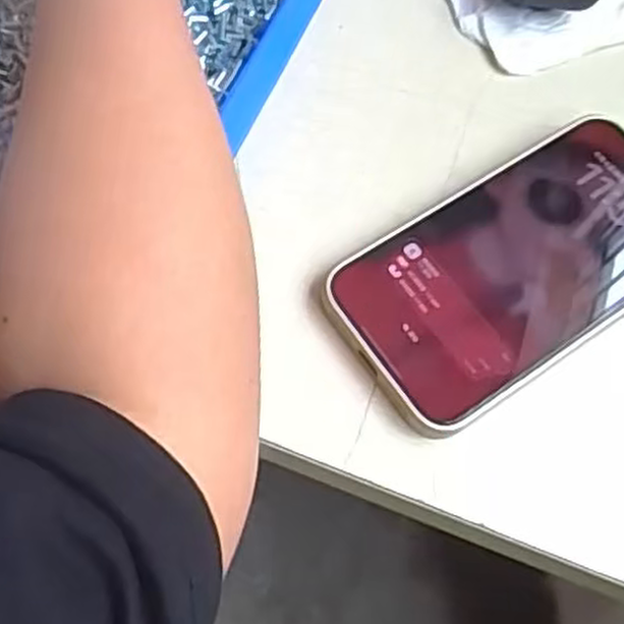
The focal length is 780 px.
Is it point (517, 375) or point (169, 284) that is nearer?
point (169, 284)

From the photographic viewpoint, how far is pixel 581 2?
0.381 meters

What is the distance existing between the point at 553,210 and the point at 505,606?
0.732m

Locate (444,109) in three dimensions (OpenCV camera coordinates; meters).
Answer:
(0.063, -0.097, 0.372)

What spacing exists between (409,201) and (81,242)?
169 mm

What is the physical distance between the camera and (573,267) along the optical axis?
0.332 m

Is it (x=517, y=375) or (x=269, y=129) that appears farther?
(x=269, y=129)

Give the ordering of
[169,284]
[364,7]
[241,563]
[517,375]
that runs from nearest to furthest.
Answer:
[169,284], [517,375], [364,7], [241,563]

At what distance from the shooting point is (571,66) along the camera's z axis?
393 millimetres

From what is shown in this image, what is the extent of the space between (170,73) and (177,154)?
3.2cm

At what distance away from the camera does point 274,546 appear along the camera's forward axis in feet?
3.260

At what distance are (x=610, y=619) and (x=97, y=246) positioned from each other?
27.35 inches

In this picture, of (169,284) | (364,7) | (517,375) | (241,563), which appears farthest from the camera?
(241,563)

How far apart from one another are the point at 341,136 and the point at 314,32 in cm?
6.3

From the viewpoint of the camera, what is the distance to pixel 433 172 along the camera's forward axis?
352 mm

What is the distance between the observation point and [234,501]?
212mm

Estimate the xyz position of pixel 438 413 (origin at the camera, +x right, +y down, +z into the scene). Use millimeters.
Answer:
(47, 37, 301)

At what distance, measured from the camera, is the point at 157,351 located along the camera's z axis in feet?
0.663

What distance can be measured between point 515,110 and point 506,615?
2.426ft

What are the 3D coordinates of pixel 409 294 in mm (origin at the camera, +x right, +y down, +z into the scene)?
(39, -7, 319)

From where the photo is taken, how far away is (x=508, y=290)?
1.063ft

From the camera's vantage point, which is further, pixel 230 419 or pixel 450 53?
pixel 450 53

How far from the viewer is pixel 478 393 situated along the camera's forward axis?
0.305 meters
